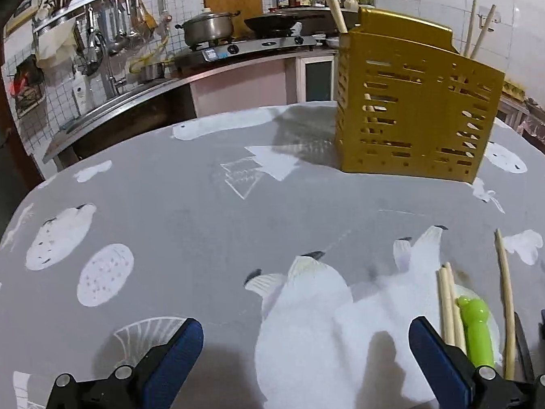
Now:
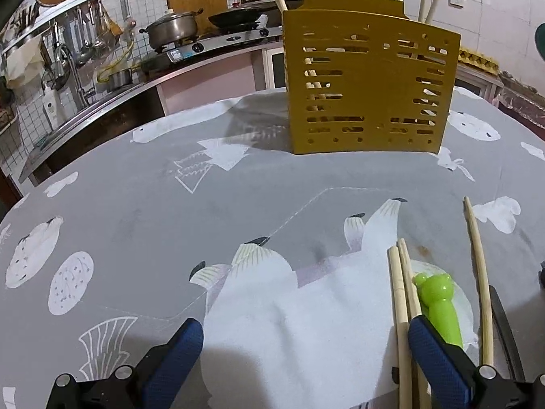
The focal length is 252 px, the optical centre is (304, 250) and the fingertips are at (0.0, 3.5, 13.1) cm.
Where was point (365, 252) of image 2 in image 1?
[412, 274]
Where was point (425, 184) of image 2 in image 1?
[462, 213]
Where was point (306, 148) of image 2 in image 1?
[355, 167]
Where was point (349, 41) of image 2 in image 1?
[406, 70]
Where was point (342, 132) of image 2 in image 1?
[390, 155]
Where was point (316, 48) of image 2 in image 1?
[376, 73]
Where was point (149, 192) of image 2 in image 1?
[196, 192]
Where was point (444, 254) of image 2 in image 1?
[479, 281]
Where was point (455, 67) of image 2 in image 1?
[498, 104]
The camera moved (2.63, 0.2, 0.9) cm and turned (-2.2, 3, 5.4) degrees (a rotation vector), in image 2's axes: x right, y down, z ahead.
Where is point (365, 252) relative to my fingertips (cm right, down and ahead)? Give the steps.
In image 1: (412, 274)
Lens distortion: too large to triangulate
Estimated depth ≈ 14.6 cm
Right of the camera = (x − centre x) × depth / focal length = (365 − 304) × 14.6 / 252 = 3.5 cm
Down from the camera = (y − centre y) × depth / focal length = (252 − 250) × 14.6 / 252 = 0.1 cm
From the fingertips = (right, down, depth) − fingertips = (3.5, 0.1, 14.6) − (0.0, 3.5, 13.1) = (3.5, -3.4, 1.5) cm
Between the fingers? no
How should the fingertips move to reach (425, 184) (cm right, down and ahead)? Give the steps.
In image 1: (462, 213)
Lens distortion: too large to triangulate
Estimated depth ≈ 18.6 cm
Right of the camera ≈ 10.0 cm
Down from the camera ≈ -5.5 cm
From the fingertips = (right, down, depth) − fingertips = (10.0, -5.5, 18.6) − (0.0, 3.5, 13.1) = (10.0, -9.0, 5.5) cm
Between the fingers? no
